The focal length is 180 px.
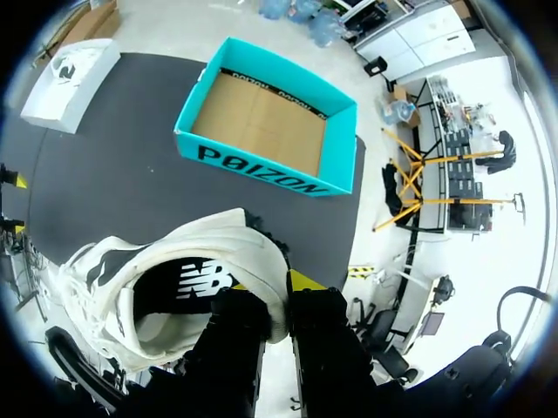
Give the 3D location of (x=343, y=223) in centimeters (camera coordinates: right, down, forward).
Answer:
(22.5, 6.4, 62.9)

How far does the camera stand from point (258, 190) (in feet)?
1.603

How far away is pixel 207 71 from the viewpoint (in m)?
0.296

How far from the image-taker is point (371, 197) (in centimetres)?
187.2

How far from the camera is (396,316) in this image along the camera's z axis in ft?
7.067

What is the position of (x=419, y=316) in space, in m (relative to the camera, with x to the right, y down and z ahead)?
(1.568, 1.255, 1.342)

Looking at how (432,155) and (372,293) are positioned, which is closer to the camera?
(372,293)

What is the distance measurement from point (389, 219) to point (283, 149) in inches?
82.02

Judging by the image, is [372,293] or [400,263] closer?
[372,293]

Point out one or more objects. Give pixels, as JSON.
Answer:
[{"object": "sneaker", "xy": [187, 283]}]

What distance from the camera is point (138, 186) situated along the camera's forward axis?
350mm

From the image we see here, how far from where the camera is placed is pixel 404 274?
175.9 centimetres

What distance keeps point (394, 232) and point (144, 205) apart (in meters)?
2.599

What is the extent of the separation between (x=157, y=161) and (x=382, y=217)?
222.3cm

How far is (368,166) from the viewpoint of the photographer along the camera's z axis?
6.051 ft

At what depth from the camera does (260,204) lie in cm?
49.2

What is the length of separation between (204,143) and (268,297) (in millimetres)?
292

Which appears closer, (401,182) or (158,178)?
(158,178)
